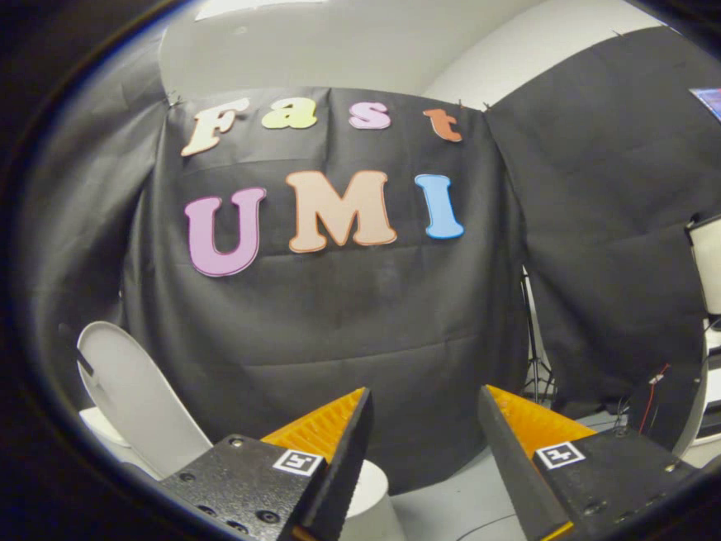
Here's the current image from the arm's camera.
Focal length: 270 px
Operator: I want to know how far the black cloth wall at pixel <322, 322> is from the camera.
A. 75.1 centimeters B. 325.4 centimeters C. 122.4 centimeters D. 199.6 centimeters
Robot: A
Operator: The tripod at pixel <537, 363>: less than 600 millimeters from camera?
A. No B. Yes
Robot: A
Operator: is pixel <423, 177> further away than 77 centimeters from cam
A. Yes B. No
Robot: A
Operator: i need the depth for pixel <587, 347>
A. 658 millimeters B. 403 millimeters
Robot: A
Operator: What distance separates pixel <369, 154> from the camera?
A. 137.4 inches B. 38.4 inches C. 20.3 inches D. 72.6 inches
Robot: B
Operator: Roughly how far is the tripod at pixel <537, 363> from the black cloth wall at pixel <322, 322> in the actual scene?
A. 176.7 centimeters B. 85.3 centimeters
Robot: B
